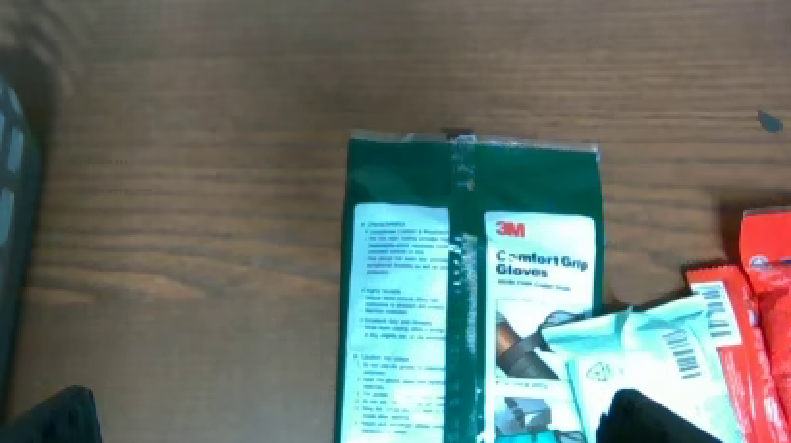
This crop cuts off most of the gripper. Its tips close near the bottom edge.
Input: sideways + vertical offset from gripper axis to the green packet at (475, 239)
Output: It's 6.9 centimeters right and 9.1 centimeters down in the gripper's frame.
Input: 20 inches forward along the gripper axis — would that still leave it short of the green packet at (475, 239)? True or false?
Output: false
